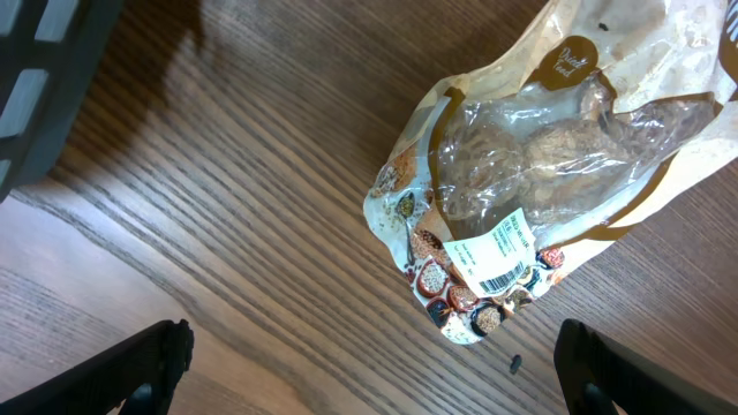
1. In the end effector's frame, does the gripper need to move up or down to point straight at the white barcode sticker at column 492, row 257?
The gripper should go down.
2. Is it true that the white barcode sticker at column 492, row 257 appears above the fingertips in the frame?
Yes.
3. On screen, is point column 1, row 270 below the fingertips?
No.
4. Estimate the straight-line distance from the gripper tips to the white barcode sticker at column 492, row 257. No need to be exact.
4 inches away.
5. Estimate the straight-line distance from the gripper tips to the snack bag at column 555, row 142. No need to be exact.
4 inches away.
